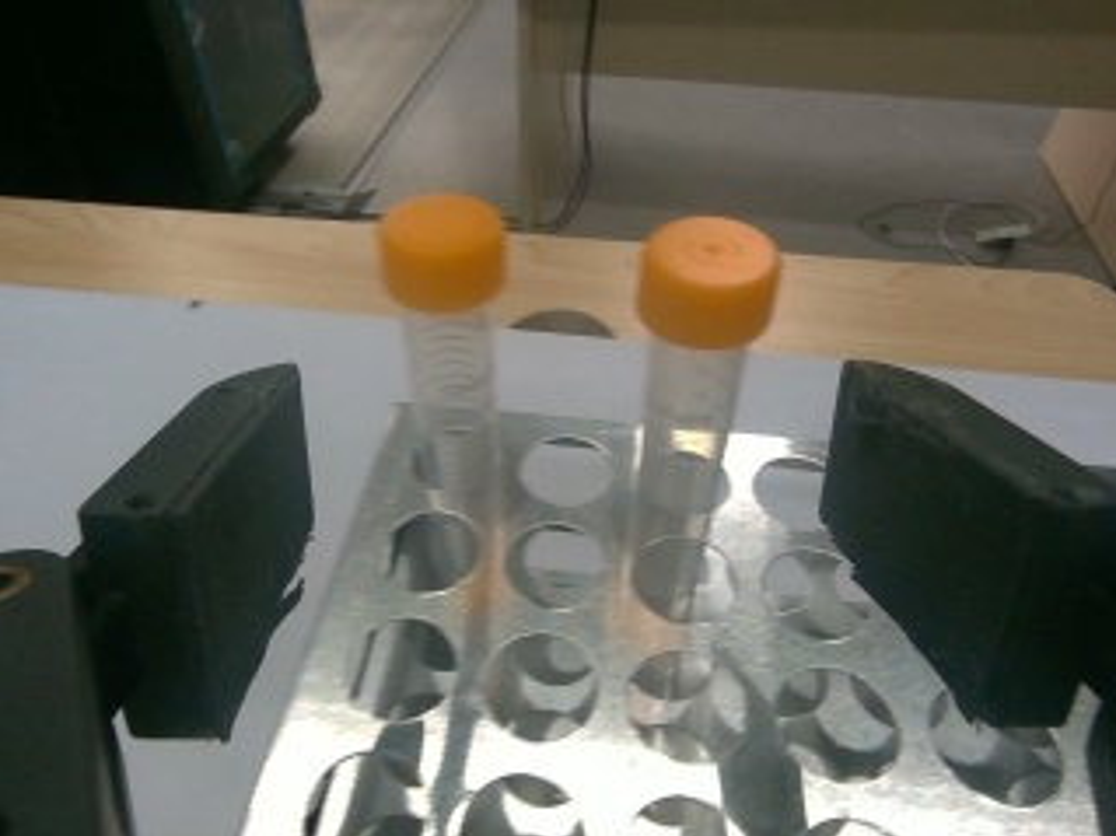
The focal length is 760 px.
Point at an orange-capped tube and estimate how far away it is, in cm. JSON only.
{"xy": [711, 260], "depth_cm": 11.3}
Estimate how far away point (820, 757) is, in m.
0.113
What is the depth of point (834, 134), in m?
1.921
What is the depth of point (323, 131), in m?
1.984
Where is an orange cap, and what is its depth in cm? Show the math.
Pixel: (439, 229)
Opposite edges: (383, 255), (502, 255)
Span in pixels = 502 − 383 = 119 px
Physical span ≈ 1.9 cm
Distance = focal length × physical span / span in pixels = 760 × 1.9 / 119 = 12.1 cm
